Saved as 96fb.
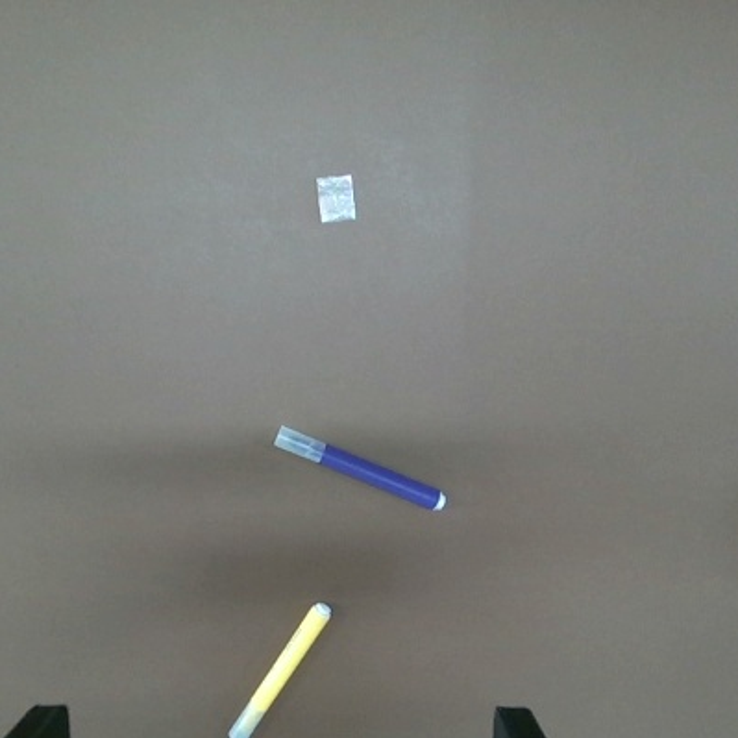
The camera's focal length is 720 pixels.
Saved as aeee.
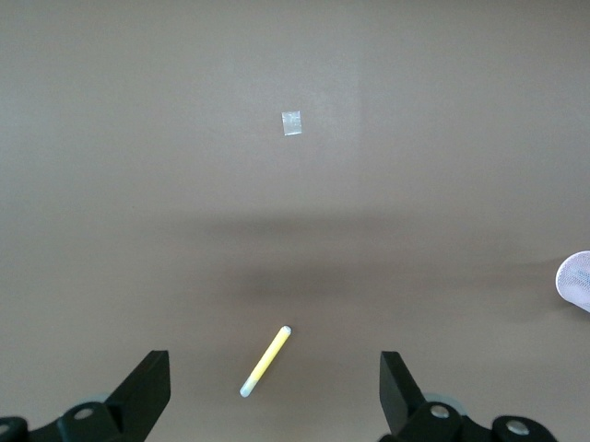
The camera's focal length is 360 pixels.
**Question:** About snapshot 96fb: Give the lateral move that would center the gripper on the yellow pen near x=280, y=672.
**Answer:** 0.027 m left

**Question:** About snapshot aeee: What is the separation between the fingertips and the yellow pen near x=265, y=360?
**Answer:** 0.403 m

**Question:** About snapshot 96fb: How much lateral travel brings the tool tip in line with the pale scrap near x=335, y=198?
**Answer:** 0.015 m right

